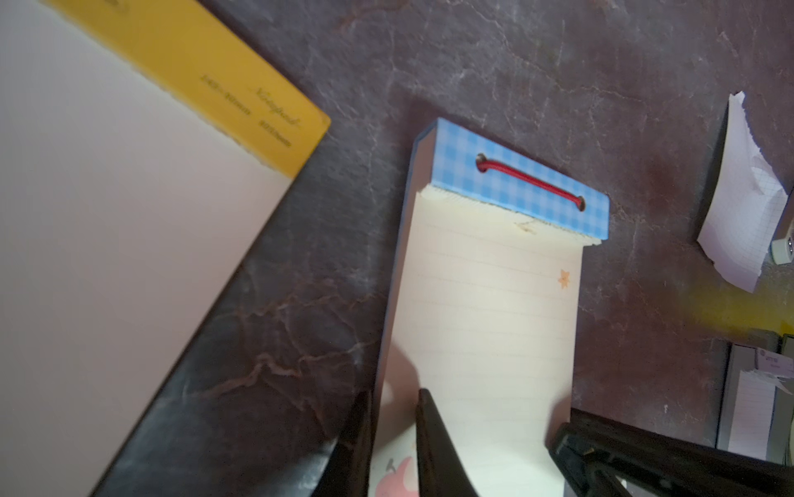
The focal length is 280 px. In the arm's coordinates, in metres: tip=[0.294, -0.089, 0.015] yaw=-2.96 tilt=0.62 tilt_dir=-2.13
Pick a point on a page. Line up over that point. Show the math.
Page: at (484, 332)
Spot straight below the gripper: (394, 404)
Error right in the picture ≈ 0.034 m
Error up in the picture ≈ 0.020 m
Picture right, in the arm's axes = (cos(yaw), sin(yaw)) = (cos(-2.96), sin(-2.96)) = (-0.984, -0.181)
Picture up, in the arm's axes = (-sin(yaw), cos(yaw)) = (0.181, -0.984)
Move = error right × picture right + error up × picture up = 0.034 × (-0.984, -0.181) + 0.020 × (0.181, -0.984) = (-0.030, -0.026) m
Goal = tip + move = (0.294, -0.089) + (-0.030, -0.026) = (0.264, -0.115) m
Distance to move = √((-0.030)² + (-0.026)²) = 0.040 m
Lined up to begin with (within 0.02 m)? 0.040 ≥ 0.02, so no
